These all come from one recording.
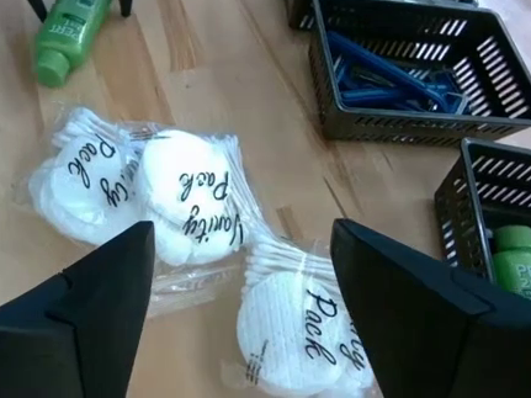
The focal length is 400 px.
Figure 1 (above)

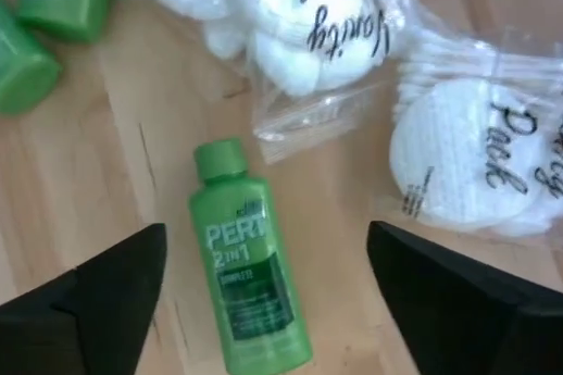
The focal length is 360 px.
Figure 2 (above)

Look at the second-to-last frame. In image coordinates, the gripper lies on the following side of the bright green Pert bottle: left.
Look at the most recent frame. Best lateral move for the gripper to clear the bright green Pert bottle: right.
